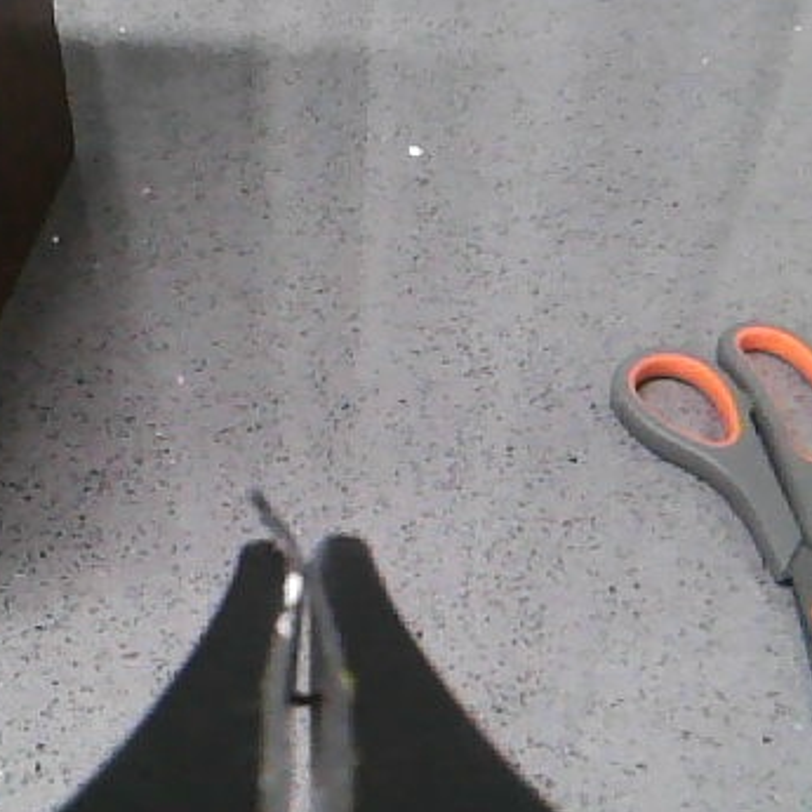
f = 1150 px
Query: gripper has to go left to reach the scissors near (791, 495)? Reply YES or NO.
Result: NO
Query: Along the line the hand is pointing, how far ahead of the fingertips does the scissors near (791, 495) lie? Report lengths in centimeters.
Result: 21.0 cm
